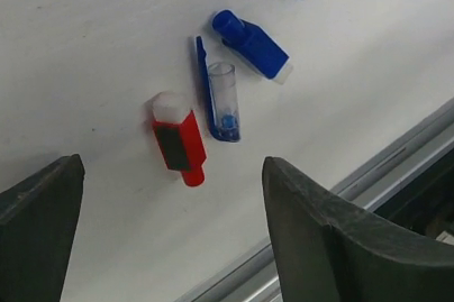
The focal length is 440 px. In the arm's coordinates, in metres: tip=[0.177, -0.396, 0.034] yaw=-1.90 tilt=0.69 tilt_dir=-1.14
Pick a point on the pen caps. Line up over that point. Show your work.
Pen caps: at (179, 138)
Spot straight below the gripper: (143, 137)
Error right in the image: about 0.009 m
Error up in the image: about 0.002 m
Image right, in the arm's axes = (cos(yaw), sin(yaw)) = (cos(-1.90), sin(-1.90)) = (-0.323, -0.946)
Image up, in the arm's axes = (-sin(yaw), cos(yaw)) = (0.946, -0.323)
Move = error right * image right + error up * image up = 0.009 * (-0.323, -0.946) + 0.002 * (0.946, -0.323) = (-0.001, -0.009) m
Goal = tip + move = (0.177, -0.396) + (-0.001, -0.009) = (0.176, -0.405) m
Distance to move = sqrt((-0.001)^2 + (-0.009)^2) = 0.009 m
Lined up before the move (within 0.02 m)? 0.009 < 0.02, so yes
